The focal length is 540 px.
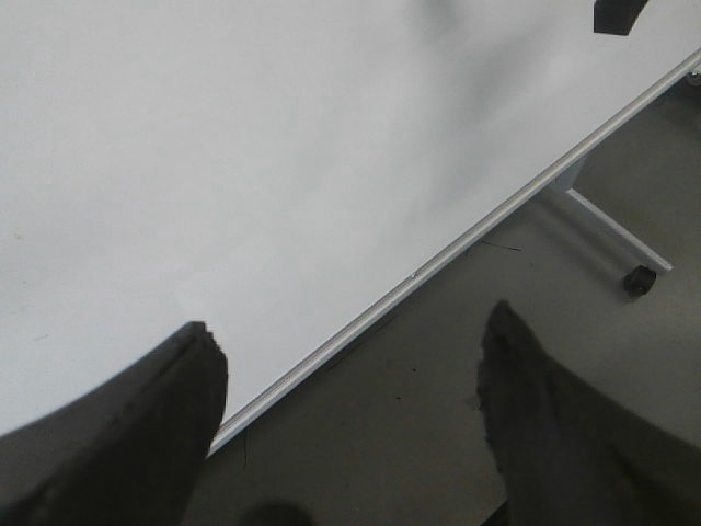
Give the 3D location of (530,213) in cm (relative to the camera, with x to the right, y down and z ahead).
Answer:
(45.3, -6.4, 135.9)

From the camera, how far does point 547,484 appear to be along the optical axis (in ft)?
0.280

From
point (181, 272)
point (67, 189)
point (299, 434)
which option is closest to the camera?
point (67, 189)

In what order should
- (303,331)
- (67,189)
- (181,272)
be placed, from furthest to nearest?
(303,331), (181,272), (67,189)

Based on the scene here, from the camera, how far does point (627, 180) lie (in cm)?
139.3

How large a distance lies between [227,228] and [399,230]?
0.529 ft

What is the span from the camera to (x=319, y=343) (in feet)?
1.566

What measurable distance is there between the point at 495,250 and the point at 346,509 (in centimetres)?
66.8

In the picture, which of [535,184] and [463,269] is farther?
[463,269]

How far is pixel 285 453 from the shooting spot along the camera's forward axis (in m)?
1.102

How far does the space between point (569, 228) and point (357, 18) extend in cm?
108.9

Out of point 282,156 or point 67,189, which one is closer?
point 67,189

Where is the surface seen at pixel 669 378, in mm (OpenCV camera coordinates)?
(673, 296, 1146)

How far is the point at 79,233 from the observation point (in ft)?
1.116

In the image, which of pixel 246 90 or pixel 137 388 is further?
pixel 246 90

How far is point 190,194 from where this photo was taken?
370 millimetres

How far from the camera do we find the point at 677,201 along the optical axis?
1.358 metres

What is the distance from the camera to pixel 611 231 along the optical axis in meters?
1.225

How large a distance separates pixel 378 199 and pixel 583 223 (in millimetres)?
1040

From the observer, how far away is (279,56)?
37.2cm

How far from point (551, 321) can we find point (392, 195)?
2.918ft

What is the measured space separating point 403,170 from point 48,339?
11.54 inches

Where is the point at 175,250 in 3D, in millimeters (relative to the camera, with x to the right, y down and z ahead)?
(-123, 8, 377)
